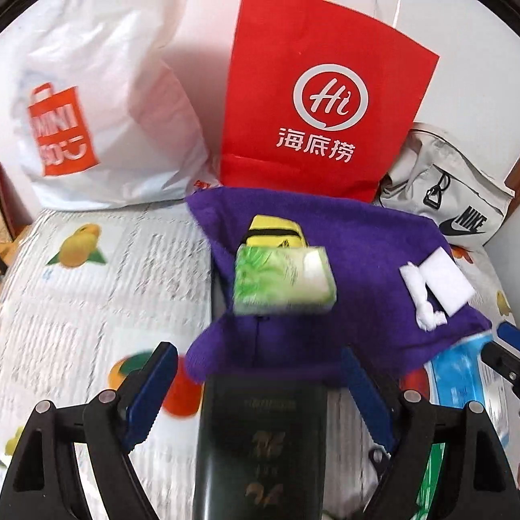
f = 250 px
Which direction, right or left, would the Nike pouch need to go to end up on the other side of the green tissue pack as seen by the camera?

left

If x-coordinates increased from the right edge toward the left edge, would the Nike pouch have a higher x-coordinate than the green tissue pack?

no

